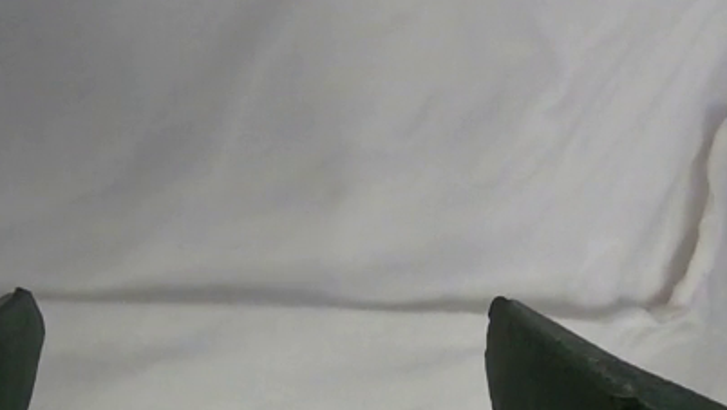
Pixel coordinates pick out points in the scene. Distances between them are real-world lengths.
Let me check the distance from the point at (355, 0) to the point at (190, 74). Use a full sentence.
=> Measured point to point, the point at (355, 0) and the point at (190, 74) are 2.0 inches apart.
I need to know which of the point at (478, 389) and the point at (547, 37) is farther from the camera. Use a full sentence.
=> Of the two, the point at (478, 389) and the point at (547, 37), the farther is the point at (478, 389).
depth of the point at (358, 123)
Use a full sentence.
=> From the look of it, the point at (358, 123) is 8.5 inches from the camera.
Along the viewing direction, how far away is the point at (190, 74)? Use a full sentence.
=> The camera is separated from the point at (190, 74) by 7.0 inches.
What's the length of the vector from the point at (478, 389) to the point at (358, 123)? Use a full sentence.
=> distance from the point at (478, 389) to the point at (358, 123) is roughly 5.0 inches
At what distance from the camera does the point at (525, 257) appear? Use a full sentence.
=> In this image, the depth of the point at (525, 257) is roughly 11.3 inches.
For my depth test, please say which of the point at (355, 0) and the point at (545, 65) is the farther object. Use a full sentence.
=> Between the point at (355, 0) and the point at (545, 65), the object deeper in the scene is the point at (545, 65).
